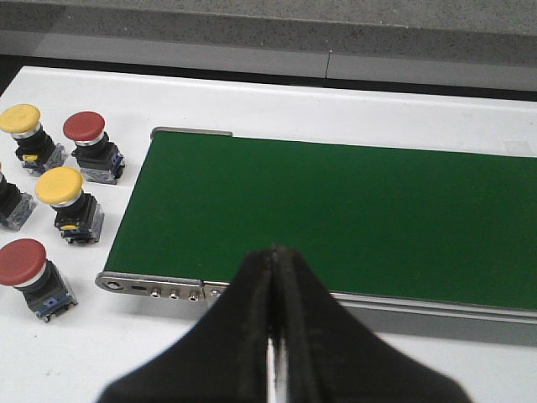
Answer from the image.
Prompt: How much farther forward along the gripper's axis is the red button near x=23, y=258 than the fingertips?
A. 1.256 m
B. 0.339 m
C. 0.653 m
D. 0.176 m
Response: D

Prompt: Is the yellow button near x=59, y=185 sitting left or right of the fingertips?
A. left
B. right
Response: A

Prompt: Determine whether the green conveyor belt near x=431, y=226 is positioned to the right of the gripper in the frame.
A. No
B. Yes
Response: B

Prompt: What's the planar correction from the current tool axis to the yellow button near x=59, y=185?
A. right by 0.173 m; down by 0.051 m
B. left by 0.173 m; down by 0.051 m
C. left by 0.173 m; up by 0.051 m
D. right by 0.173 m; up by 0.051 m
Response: B

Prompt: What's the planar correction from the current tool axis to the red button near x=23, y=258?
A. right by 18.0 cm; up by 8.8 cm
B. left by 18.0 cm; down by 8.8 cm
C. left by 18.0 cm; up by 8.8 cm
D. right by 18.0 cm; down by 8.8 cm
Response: B

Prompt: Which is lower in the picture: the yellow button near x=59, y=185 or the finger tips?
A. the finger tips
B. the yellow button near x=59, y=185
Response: A

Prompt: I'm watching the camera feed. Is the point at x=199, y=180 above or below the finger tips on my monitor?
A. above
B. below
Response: A

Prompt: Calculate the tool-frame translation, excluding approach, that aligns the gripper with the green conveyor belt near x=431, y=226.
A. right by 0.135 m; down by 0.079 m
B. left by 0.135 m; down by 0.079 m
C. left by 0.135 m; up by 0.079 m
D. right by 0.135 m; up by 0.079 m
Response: A

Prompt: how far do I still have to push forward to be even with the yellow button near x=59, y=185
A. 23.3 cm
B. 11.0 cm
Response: A

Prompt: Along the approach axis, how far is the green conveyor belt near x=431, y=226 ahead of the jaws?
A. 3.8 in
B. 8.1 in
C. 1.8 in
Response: B

